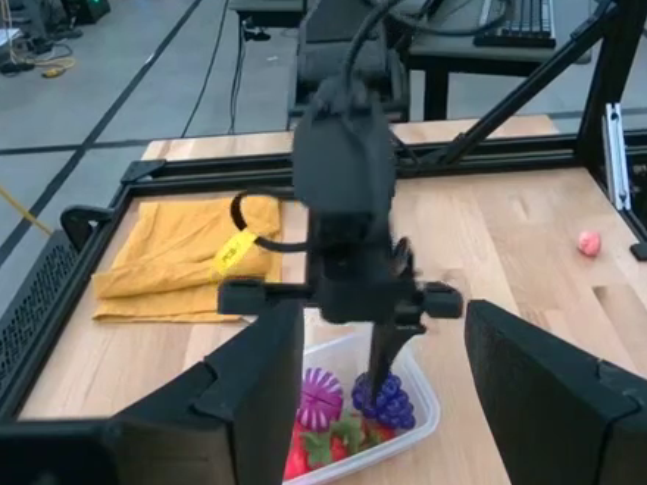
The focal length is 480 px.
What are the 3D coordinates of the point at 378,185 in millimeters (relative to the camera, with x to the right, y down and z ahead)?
(31, -32, 265)

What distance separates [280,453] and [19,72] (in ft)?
15.12

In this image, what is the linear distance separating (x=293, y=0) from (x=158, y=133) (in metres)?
2.01

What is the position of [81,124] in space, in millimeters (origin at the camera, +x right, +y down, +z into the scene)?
(-1520, -745, 3051)

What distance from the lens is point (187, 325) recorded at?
0.57m

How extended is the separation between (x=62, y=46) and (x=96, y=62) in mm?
644

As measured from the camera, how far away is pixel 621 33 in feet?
1.96

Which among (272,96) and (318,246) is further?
(272,96)

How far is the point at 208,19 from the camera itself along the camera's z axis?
14.669ft

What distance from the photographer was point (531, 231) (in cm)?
63.4

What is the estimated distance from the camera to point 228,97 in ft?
10.34

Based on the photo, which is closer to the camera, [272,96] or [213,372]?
[213,372]

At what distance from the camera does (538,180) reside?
0.72m

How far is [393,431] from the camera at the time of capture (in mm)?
426

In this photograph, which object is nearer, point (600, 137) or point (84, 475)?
point (84, 475)

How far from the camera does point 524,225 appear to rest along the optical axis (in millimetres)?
646

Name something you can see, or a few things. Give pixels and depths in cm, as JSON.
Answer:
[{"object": "spiky magenta fruit", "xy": [318, 400], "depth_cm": 42.8}]

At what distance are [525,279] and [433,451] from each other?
252 mm
